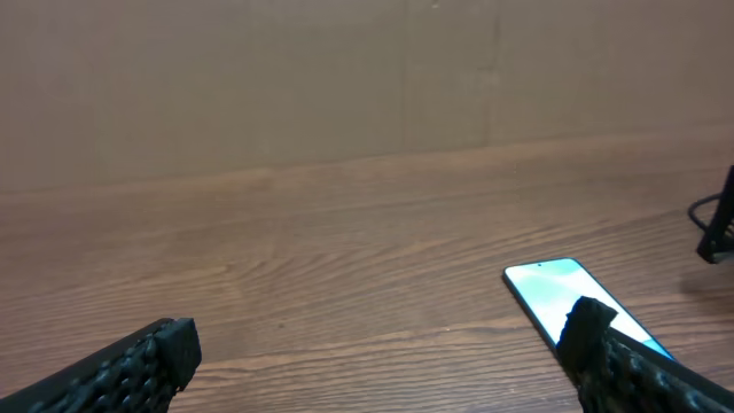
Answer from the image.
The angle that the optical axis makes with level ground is 30°.
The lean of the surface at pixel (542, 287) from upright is 89°.
